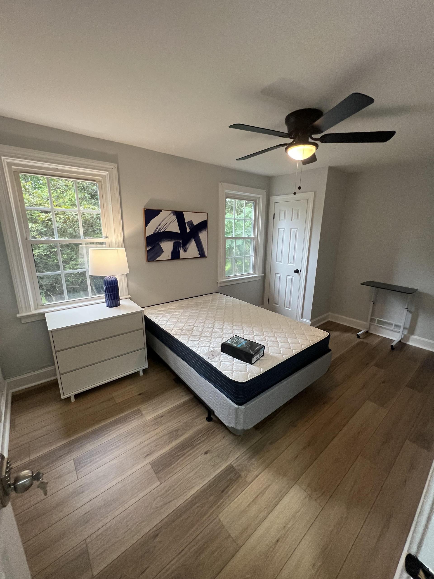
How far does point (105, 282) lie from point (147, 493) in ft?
5.81

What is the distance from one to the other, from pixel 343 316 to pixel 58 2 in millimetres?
4373

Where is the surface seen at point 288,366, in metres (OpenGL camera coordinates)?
(0.59, -0.63, -1.89)

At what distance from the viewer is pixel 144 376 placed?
2.48m

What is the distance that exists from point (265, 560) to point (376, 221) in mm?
3851

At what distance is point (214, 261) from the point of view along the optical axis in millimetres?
3479

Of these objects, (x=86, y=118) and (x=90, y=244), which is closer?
(x=86, y=118)

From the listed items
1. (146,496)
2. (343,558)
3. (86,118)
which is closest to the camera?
(343,558)

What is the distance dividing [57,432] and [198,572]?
139 centimetres

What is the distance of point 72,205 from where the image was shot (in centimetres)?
231

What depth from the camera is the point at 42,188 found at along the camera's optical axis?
2135mm

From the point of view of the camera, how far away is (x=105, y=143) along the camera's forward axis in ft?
7.66

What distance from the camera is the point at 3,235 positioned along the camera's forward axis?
1.97 metres

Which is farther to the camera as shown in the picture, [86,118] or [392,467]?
[86,118]

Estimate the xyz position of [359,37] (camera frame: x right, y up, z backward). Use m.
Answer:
(0.65, 1.15, -1.05)

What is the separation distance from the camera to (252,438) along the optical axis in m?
1.77

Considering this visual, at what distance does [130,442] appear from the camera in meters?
1.72

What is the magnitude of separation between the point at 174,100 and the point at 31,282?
199 cm

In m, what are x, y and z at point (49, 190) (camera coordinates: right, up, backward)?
(-1.58, 0.93, -2.16)

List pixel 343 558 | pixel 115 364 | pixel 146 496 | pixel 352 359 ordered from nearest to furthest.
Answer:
pixel 343 558, pixel 146 496, pixel 115 364, pixel 352 359

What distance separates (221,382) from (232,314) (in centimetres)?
116

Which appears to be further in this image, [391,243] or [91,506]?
[391,243]

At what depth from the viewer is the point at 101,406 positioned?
6.77ft
